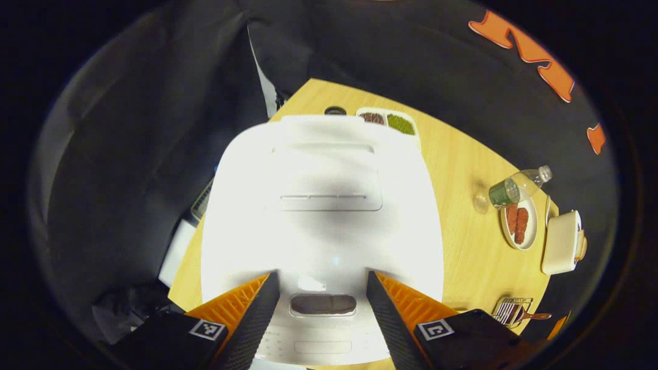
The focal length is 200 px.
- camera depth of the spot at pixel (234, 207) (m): 0.18
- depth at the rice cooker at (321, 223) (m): 0.17
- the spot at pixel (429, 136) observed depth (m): 0.46
